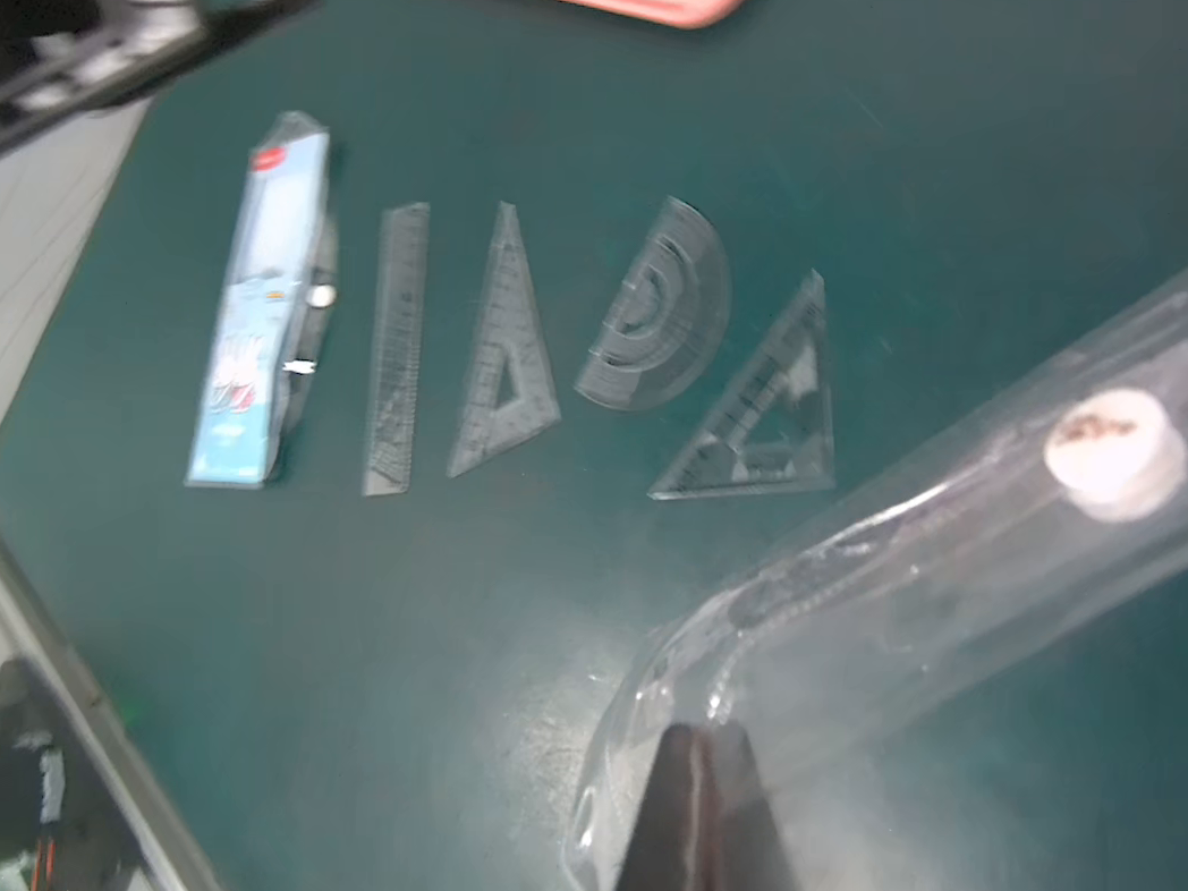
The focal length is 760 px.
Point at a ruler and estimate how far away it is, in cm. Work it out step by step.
Position in the image: (405, 225)
Edge pixels: (386, 495), (406, 205)
Apparent size = √((406 - 386)² + (495 - 205)²) = 291 px
Physical size ≈ 16.3 cm
Depth = focal length × physical size / apparent size = 760 × 16.3 / 291 = 42.6 cm
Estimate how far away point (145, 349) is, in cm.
56.5
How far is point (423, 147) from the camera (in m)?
0.476
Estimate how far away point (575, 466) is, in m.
0.369
